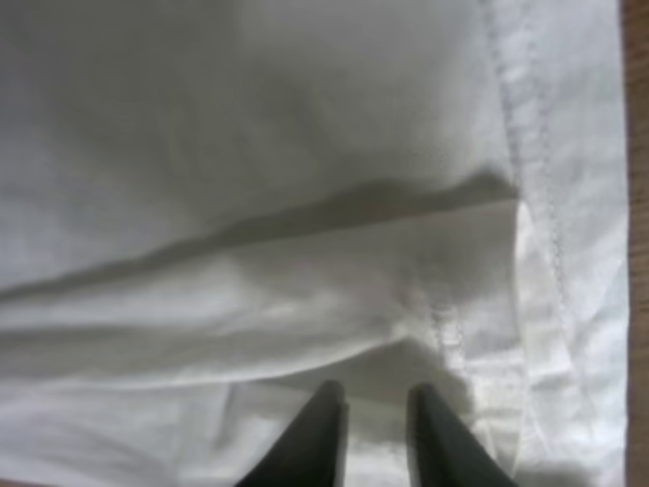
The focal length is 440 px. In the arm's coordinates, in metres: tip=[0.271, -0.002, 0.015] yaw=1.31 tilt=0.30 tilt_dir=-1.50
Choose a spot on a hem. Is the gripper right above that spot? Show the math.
Hem: pixel (448, 311)
Spot straight below the gripper: (404, 325)
Gap right in the image: about 0.011 m
Gap up in the image: about 0.007 m
Image right, in the arm's axes = (cos(yaw), sin(yaw)) = (cos(1.31), sin(1.31)) = (0.258, 0.966)
Image up, in the arm's axes = (-sin(yaw), cos(yaw)) = (-0.966, 0.258)
Move = gap right * image right + gap up * image up = 0.011 * (0.258, 0.966) + 0.007 * (-0.966, 0.258) = (-0.004, 0.012) m
Goal = tip + move = (0.271, -0.002) + (-0.004, 0.012) = (0.267, 0.010) m
Distance to move = sqrt((-0.004)^2 + 0.012^2) = 0.013 m
Lined up (within 0.02 m)? 0.013 < 0.02, so yes
